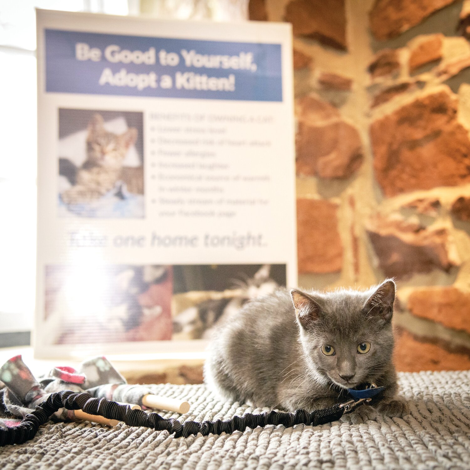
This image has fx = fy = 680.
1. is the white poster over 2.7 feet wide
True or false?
False.
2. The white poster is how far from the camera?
4.1 feet.
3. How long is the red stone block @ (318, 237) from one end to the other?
0.5 feet.
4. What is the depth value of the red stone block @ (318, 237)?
4.2 feet.
